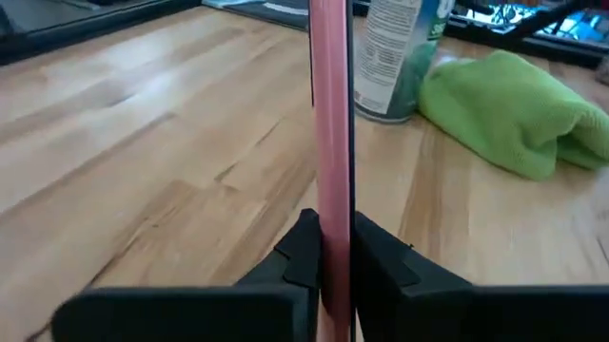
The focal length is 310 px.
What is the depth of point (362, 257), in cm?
8.1
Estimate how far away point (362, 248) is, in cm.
8.1
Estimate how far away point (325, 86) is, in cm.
7.8
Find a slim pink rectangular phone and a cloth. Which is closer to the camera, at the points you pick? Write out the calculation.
Slim pink rectangular phone: at (330, 18), depth: about 7.4 cm
Cloth: at (493, 100), depth: about 26.1 cm
Compare the depths: 7.4 < 26.1
Answer: slim pink rectangular phone
